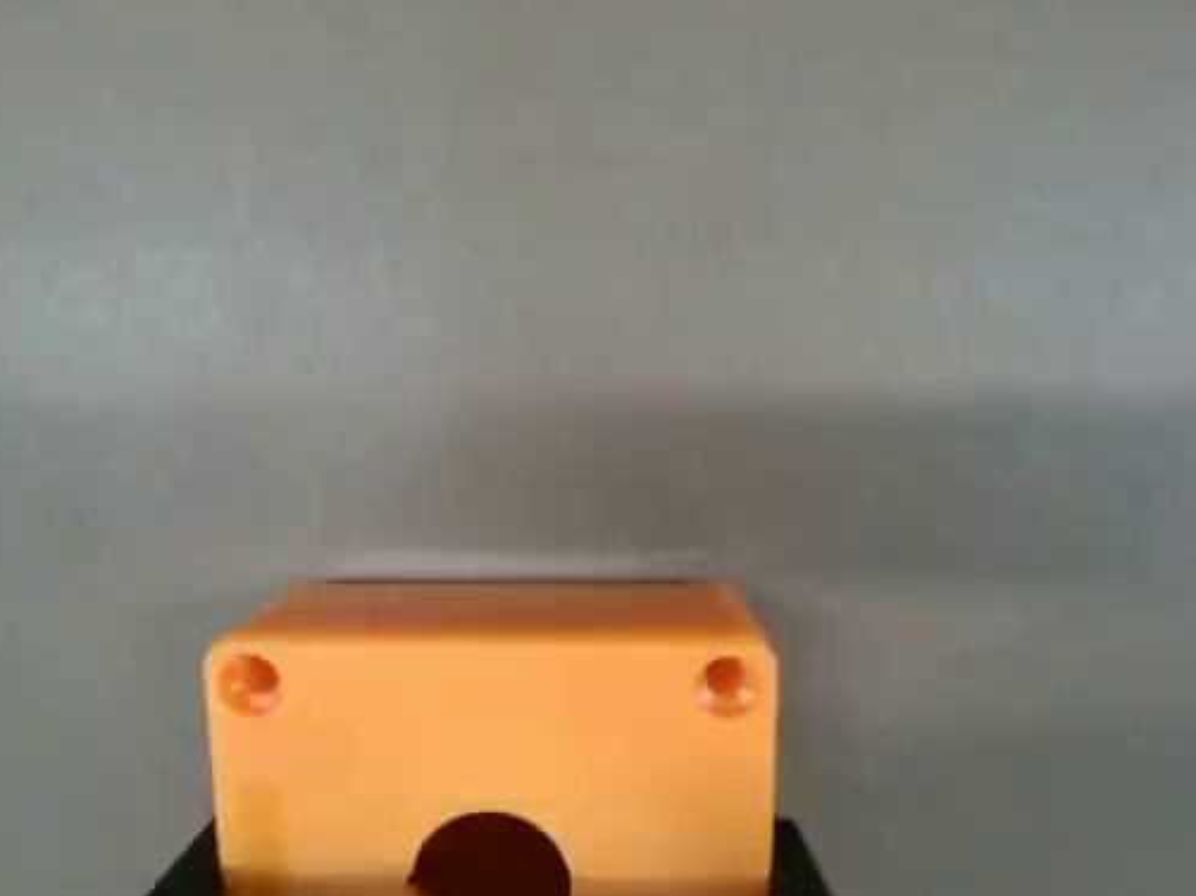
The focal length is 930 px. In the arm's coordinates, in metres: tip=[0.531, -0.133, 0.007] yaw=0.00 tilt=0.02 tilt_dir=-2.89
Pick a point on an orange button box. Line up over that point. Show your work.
Orange button box: pixel (491, 742)
Going straight down, the gripper lands at: (510, 839)
Offset right in the picture ≈ 0.001 m
Offset up in the picture ≈ 0.028 m
Picture right, in the arm's axes = (cos(yaw), sin(yaw)) = (cos(0.00), sin(0.00)) = (1.000, 0.000)
Picture up, in the arm's axes = (-sin(yaw), cos(yaw)) = (0.000, 1.000)
Move = offset right × picture right + offset up × picture up = 0.001 × (1.000, 0.000) + 0.028 × (0.000, 1.000) = (0.001, 0.028) m
New position = tip + move = (0.531, -0.133) + (0.001, 0.028) = (0.532, -0.105) m
Distance to move = √(0.001² + 0.028²) = 0.028 m
Lined up before the move (within 0.02 m)? 0.028 ≥ 0.02, so no
